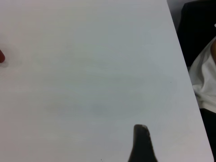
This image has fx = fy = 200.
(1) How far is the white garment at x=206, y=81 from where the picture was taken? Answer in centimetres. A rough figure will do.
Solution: around 72 centimetres
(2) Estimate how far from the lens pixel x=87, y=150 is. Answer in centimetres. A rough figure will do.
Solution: around 45 centimetres
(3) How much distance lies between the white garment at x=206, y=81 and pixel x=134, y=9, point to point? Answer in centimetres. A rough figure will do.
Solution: around 35 centimetres
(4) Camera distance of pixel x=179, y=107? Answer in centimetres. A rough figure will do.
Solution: around 51 centimetres
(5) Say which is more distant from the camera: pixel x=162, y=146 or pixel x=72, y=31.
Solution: pixel x=72, y=31
